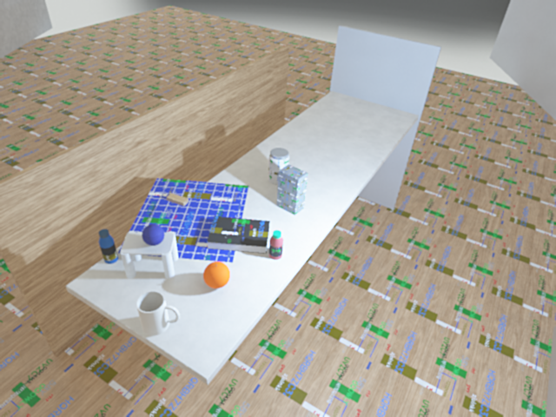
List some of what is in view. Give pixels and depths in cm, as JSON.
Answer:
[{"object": "mug", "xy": [155, 318], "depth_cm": 109.7}, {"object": "jar", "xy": [277, 163], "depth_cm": 165.9}, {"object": "book", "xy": [239, 234], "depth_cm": 143.2}, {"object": "box", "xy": [291, 189], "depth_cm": 152.2}]

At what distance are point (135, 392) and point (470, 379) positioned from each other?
4.789 ft

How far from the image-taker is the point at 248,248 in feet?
4.601

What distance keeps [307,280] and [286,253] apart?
2.829 feet

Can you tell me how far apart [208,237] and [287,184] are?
35.2 centimetres

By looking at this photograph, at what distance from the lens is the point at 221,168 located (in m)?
2.410

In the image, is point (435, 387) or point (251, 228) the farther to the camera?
point (435, 387)

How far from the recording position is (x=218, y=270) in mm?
1240

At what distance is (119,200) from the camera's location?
1.786 metres

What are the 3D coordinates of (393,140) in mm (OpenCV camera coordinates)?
(594, -349, 2093)

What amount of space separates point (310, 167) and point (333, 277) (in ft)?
2.351

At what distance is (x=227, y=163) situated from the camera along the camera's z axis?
243.9 centimetres

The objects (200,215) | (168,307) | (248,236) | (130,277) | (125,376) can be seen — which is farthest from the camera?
(125,376)

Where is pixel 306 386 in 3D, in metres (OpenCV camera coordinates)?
(0.122, 0.767, 1.766)

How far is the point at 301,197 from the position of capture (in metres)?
1.560

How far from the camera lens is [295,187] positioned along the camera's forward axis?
1.501 metres

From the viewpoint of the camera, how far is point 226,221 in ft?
4.876

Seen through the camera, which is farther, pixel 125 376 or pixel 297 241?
pixel 125 376
